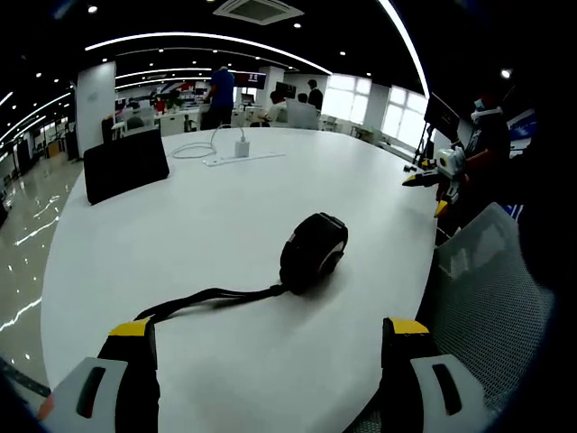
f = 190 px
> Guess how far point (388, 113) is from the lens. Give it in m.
4.14
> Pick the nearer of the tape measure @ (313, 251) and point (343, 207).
tape measure @ (313, 251)
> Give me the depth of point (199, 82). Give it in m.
4.35
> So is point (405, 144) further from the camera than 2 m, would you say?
yep
